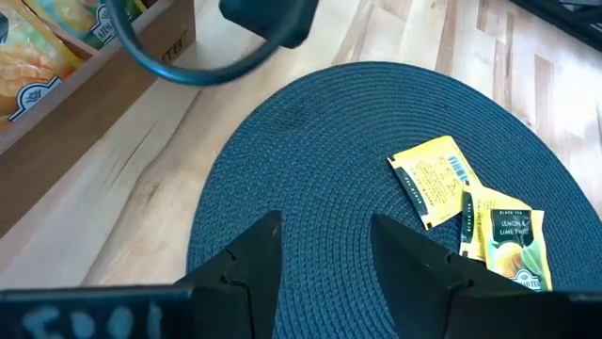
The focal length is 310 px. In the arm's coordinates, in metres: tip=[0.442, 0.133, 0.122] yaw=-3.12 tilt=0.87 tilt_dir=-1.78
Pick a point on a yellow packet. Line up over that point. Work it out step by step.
Yellow packet: at (433, 179)
Where the gripper would land: (278, 274)
Gap right in the picture ≈ 0.126 m
Gap up in the picture ≈ 0.080 m
Picture right, in the arm's axes = (cos(yaw), sin(yaw)) = (cos(-3.12), sin(-3.12)) = (-1.000, -0.022)
Picture up, in the arm's axes = (-sin(yaw), cos(yaw)) = (0.022, -1.000)
Move = gap right × picture right + gap up × picture up = 0.126 × (-1.000, -0.022) + 0.080 × (0.022, -1.000) = (-0.124, -0.083) m
Goal = tip + move = (0.442, 0.133) + (-0.124, -0.083) = (0.318, 0.050) m
Distance to move = √((-0.124)² + (-0.083)²) = 0.149 m
Already lined up (within 0.02 m)? 0.149 ≥ 0.02, so no
